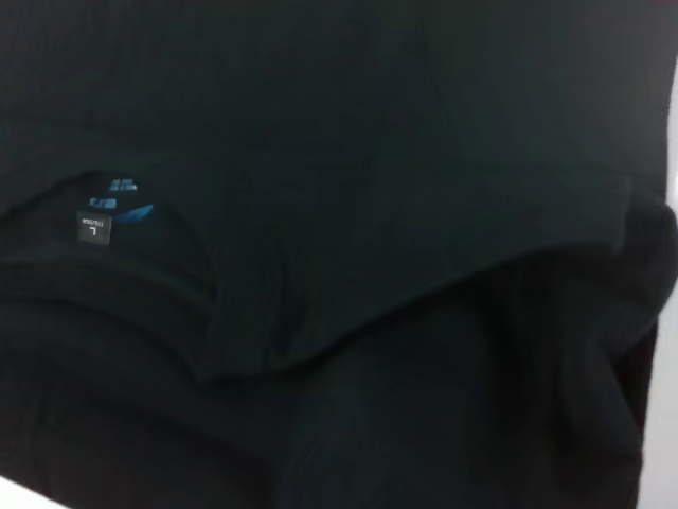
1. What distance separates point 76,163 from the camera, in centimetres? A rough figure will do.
About 33 cm from the camera.
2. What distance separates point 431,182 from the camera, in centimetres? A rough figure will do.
About 27 cm from the camera.
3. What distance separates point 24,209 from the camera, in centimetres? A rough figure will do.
About 33 cm from the camera.
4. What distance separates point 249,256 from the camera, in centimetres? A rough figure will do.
About 28 cm from the camera.
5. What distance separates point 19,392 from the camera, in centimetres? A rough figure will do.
About 29 cm from the camera.
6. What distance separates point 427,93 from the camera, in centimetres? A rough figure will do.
About 28 cm from the camera.
